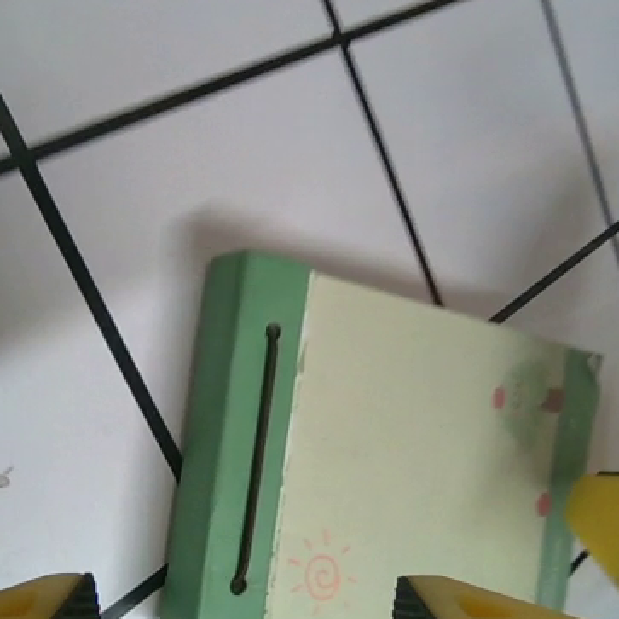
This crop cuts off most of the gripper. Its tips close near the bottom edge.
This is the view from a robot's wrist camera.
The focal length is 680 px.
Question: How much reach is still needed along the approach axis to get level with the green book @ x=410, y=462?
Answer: Estimated 84 mm.

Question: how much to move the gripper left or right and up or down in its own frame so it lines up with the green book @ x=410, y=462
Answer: It's 46 mm to the right and 34 mm down.

